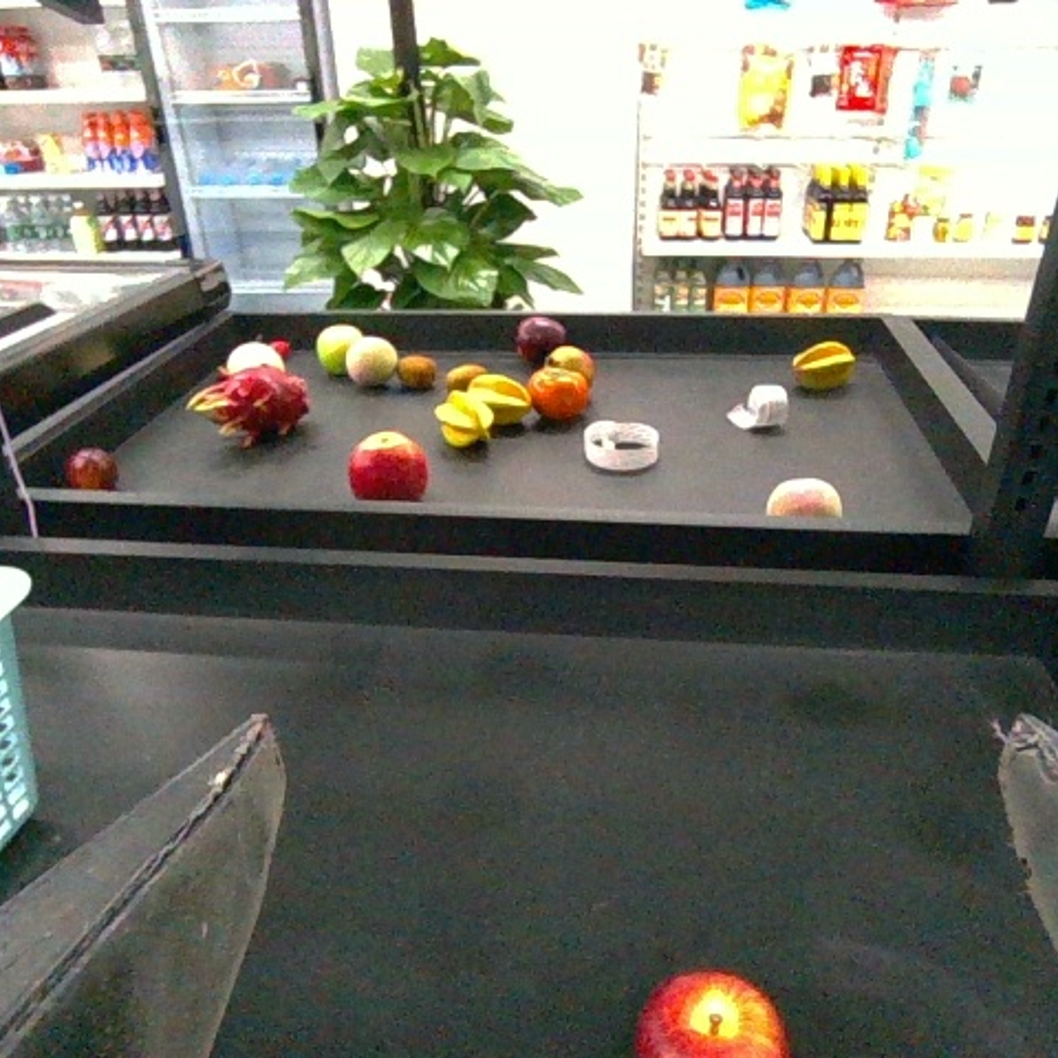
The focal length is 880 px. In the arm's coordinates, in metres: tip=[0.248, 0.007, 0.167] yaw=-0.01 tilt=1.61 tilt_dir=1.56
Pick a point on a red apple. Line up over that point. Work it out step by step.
Red apple: at (708, 1019)
Going straight down, the gripper lands: below the picture
Gap right in the picture: about 0.062 m
Gap up in the picture: about 0.202 m
Picture right, in the arm's axes = (cos(yaw), sin(yaw)) = (cos(-0.01), sin(-0.01)) = (1.000, -0.010)
Picture up, in the arm's axes = (-sin(yaw), cos(yaw)) = (0.010, 1.000)
Move = gap right * picture right + gap up * picture up = 0.062 * (1.000, -0.010) + 0.202 * (0.010, 1.000) = (0.064, 0.201) m
Goal = tip + move = (0.248, 0.007) + (0.064, 0.201) = (0.312, 0.208) m
Length of the move = sqrt(0.064^2 + 0.201^2) = 0.211 m
Lined up before moving (within 0.02 m)? 0.211 >= 0.02, so no
